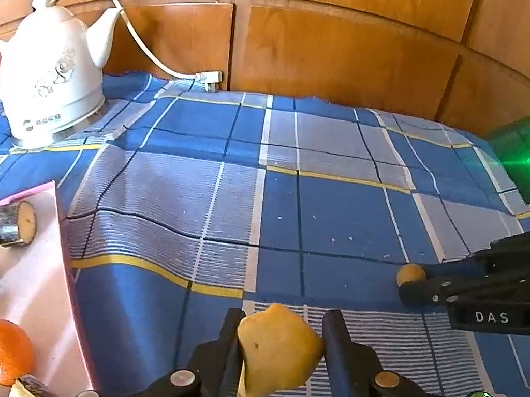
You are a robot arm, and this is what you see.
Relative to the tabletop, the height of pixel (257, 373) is 8 centimeters.
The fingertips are 7 centimeters off the tabletop.
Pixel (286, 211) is 0 centimeters above the tabletop.
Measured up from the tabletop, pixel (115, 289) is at 2 centimeters.
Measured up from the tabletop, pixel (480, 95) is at 8 centimeters.
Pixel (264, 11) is 13 centimeters above the tabletop.
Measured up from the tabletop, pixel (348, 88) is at 2 centimeters.
